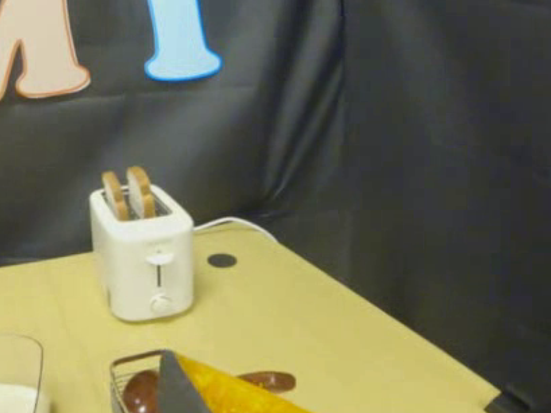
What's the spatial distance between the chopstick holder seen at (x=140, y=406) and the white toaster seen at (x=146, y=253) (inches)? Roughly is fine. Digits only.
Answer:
10
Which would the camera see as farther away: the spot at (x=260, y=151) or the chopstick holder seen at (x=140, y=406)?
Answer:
spot at (x=260, y=151)
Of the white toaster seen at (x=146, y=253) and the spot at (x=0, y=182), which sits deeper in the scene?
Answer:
spot at (x=0, y=182)
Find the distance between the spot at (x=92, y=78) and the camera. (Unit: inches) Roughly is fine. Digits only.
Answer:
31
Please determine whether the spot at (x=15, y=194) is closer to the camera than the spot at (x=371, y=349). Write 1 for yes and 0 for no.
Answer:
0
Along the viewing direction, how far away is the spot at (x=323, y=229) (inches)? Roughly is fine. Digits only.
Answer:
48
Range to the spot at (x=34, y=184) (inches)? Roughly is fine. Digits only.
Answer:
30
